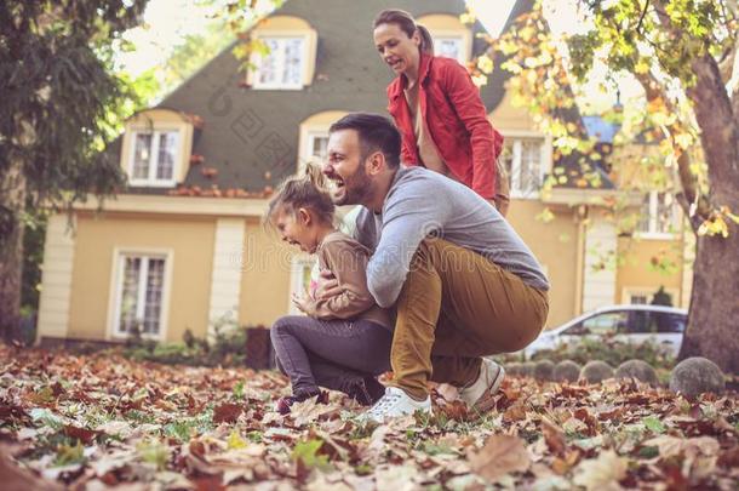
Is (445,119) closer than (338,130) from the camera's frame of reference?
No

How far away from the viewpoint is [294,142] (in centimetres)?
2031

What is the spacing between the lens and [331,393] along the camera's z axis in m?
5.21

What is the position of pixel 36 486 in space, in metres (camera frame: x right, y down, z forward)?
(-0.76, 0.55, 1.95)

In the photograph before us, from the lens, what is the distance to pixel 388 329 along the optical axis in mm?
4188

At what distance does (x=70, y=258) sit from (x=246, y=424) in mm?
17923

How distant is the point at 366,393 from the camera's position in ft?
14.6

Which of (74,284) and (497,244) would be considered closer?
(497,244)

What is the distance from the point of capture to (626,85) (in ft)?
49.8

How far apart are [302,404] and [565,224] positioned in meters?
15.6

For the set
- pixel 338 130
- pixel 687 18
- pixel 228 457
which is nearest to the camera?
pixel 228 457

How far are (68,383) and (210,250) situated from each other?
13937 mm

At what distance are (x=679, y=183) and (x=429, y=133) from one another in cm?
838

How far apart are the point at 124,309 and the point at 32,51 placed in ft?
33.6

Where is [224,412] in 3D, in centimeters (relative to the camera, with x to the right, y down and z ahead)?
(-69, 80, 407)

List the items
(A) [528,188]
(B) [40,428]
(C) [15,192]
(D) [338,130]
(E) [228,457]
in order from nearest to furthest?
(E) [228,457]
(B) [40,428]
(D) [338,130]
(C) [15,192]
(A) [528,188]

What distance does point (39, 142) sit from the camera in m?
11.9

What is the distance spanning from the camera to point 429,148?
17.0 feet

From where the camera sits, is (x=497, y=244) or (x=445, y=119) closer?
(x=497, y=244)

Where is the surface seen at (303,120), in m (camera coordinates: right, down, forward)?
(-1.57, -2.96, 20.25)

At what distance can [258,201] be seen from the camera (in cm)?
1922

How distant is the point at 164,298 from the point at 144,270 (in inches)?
36.4

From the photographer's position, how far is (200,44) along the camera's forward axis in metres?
33.7
